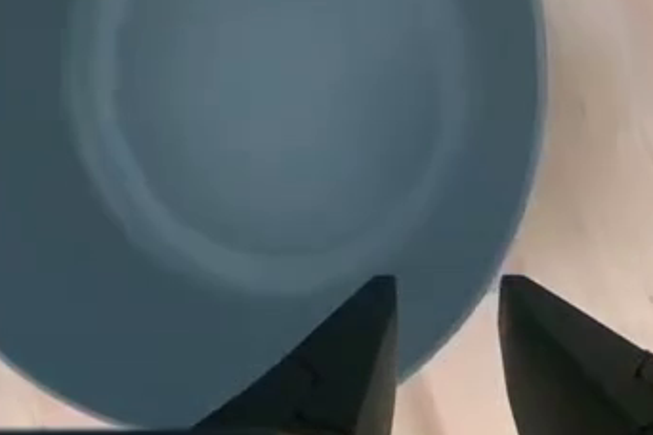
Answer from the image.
<question>How far up or down in the gripper frame must the TCP shift to be aligned with the light grey bowl located at column 201, row 39, in inches? Digits only. Use signs: + is up.</question>
<answer>1.3</answer>
<question>Along the approach axis, how far is the light grey bowl located at column 201, row 39 ahead of the jaws, in inches? Digits only.</question>
<answer>3.7</answer>
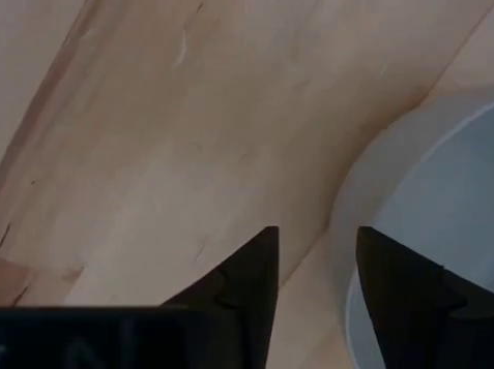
<question>Along the approach axis, how far is the white bowl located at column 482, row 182 ahead of the jaws, in inches? Digits only.</question>
<answer>2.3</answer>
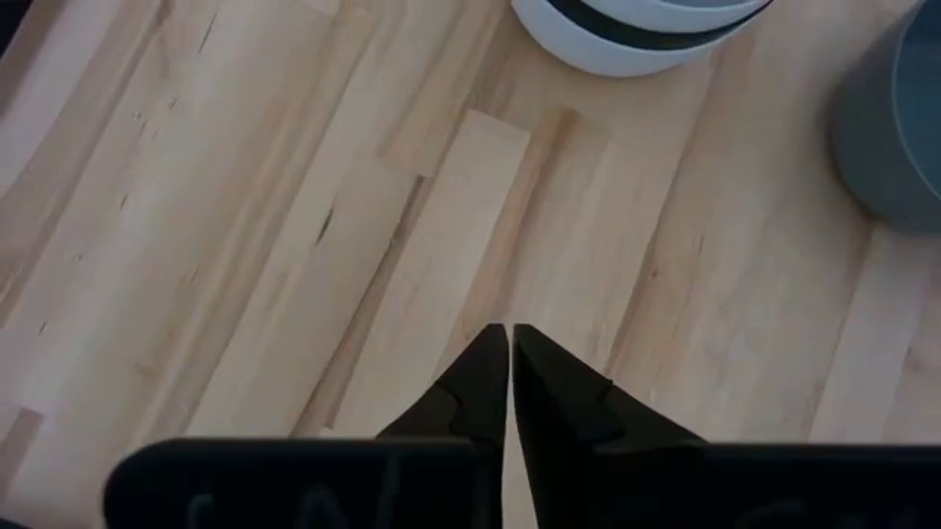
<question>Along the approach axis, how far is the white bowl located at column 606, row 58 ahead of the jaws, in inches? Digits only.</question>
<answer>7.0</answer>
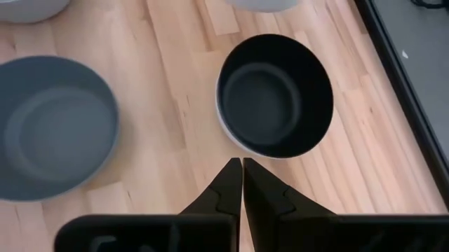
<question>Along the approach axis, how far is the light grey bowl located at column 19, row 10 ahead of the jaws, in inches? Digits only.</question>
<answer>8.7</answer>
